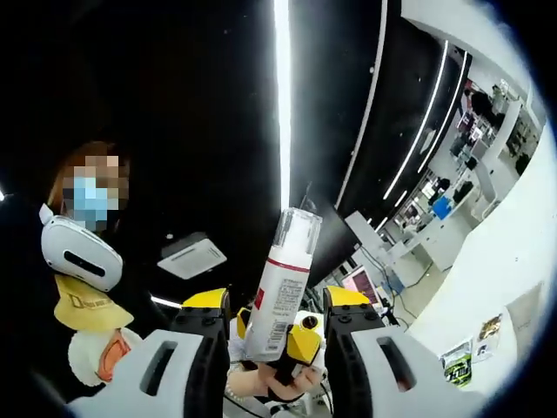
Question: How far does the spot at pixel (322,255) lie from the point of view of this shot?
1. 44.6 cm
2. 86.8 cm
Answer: 2

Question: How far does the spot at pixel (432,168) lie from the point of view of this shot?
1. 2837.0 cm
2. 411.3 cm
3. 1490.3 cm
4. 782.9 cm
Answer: 2

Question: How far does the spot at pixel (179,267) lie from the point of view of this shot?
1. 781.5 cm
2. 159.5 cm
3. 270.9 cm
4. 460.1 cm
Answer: 3

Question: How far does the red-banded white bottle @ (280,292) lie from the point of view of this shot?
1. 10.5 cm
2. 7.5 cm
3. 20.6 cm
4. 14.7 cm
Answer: 1

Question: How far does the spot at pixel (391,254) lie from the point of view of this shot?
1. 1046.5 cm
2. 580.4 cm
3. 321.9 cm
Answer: 3

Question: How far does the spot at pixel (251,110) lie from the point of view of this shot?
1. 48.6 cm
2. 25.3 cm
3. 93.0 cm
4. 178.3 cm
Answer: 4

